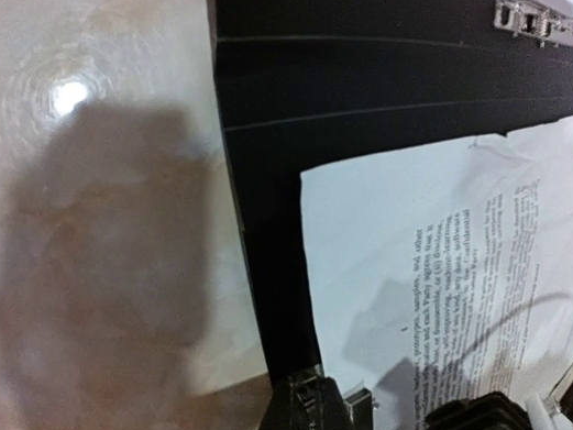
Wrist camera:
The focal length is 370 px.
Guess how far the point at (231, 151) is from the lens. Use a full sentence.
In this image, the depth of the point at (231, 151) is roughly 79 mm.
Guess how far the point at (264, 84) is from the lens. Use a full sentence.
In this image, the depth of the point at (264, 84) is roughly 79 mm.
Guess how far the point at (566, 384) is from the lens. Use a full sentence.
In this image, the depth of the point at (566, 384) is roughly 261 mm.
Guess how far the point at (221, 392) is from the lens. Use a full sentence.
In this image, the depth of the point at (221, 392) is roughly 88 mm.
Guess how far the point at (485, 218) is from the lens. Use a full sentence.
In this image, the depth of the point at (485, 218) is roughly 125 mm.
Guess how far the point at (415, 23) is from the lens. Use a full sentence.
In this image, the depth of the point at (415, 23) is roughly 97 mm.
